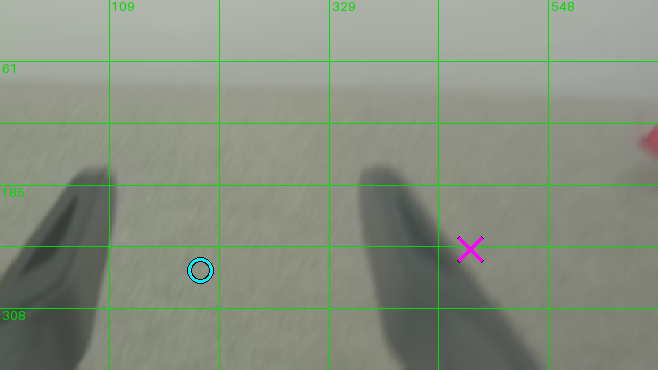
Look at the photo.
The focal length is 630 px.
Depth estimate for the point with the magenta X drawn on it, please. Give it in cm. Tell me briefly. Roughly 30.0 centimetres.
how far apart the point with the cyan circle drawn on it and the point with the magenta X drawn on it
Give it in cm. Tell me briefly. Straight line: 12.5 centimetres.
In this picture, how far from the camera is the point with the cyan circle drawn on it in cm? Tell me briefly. I'd estimate 27.2 centimetres.
